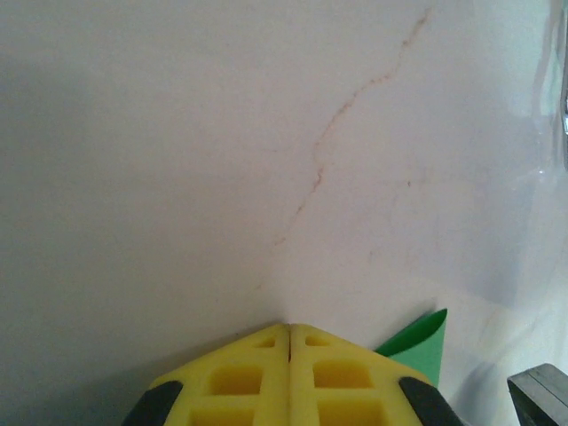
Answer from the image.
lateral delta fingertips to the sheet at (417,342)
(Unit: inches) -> 2 inches right
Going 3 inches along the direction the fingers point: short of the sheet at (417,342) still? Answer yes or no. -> No
